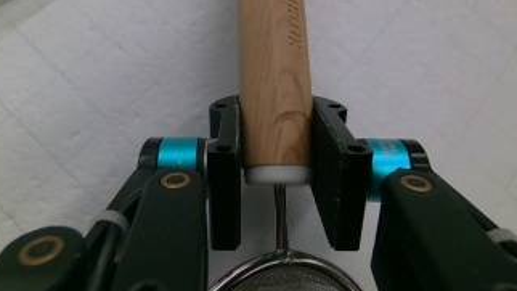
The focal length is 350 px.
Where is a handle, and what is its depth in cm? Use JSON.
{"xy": [275, 53], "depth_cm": 8.5}
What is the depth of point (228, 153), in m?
0.071
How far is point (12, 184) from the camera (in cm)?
10.4
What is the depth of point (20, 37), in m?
0.118
